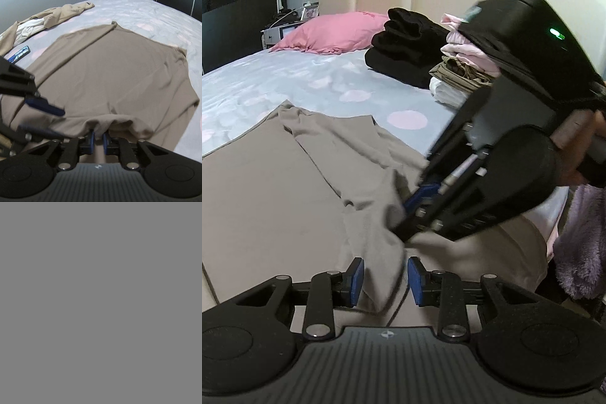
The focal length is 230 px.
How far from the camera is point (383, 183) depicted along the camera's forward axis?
9.83 inches

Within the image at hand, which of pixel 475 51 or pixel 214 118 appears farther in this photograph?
pixel 214 118

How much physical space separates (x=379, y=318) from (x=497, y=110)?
18.1 centimetres

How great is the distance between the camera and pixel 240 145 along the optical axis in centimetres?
31.1

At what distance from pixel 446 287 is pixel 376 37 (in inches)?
25.60

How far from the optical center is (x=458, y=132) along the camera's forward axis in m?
0.186

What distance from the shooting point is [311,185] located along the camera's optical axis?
0.853ft

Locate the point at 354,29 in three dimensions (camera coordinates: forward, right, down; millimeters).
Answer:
(808, -203, -771)

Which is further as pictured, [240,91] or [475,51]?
[240,91]

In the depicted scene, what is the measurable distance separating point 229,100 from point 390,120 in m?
0.504

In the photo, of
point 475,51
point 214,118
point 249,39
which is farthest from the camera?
point 249,39

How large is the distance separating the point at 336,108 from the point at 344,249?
0.306 metres

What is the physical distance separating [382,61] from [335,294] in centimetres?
62.1

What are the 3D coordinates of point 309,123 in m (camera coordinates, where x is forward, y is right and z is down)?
(0.342, -0.151, -0.129)

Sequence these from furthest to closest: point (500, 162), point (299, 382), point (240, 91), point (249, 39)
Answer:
1. point (249, 39)
2. point (240, 91)
3. point (500, 162)
4. point (299, 382)

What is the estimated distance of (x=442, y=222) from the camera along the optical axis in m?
0.150

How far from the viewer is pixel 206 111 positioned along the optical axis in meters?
0.437

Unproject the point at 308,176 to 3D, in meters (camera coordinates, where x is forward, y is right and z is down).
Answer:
(0.269, -0.117, -0.032)

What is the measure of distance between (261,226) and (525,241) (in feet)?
0.954

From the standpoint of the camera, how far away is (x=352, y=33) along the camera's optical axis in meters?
0.805

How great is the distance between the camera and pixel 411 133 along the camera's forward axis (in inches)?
13.99

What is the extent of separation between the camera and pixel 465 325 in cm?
6.3

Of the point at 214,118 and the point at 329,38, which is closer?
the point at 214,118
